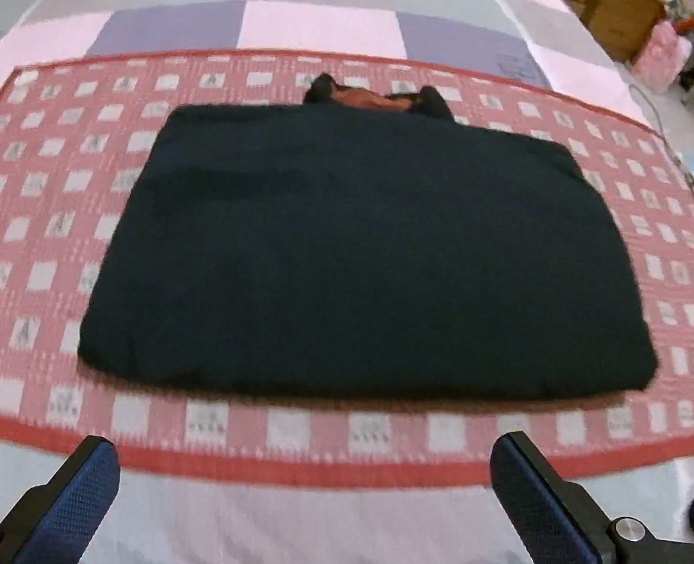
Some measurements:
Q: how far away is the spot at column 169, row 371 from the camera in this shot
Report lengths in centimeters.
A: Measured from the camera, the spot at column 169, row 371 is 29.6 centimetres away.
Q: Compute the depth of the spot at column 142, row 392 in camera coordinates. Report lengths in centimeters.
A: The spot at column 142, row 392 lies at roughly 30.1 centimetres from the camera.
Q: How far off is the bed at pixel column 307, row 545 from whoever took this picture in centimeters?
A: The distance between the lens and the bed at pixel column 307, row 545 is 26.6 centimetres.
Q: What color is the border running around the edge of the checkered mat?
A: The border is red.
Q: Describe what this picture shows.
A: A dark, flat fabric item lies on a pink and white checkered mat with a red border, spread over a patchwork-patterned cover, with two gripper fingers at the bottom of the view.
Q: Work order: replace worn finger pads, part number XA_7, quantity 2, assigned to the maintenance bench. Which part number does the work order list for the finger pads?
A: XA_7
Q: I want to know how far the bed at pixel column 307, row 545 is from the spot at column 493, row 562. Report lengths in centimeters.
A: As the crow flies, the bed at pixel column 307, row 545 to the spot at column 493, row 562 is 18.7 centimetres.
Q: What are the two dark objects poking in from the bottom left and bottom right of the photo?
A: They appear to be the fingers of the gripper that carries the camera.
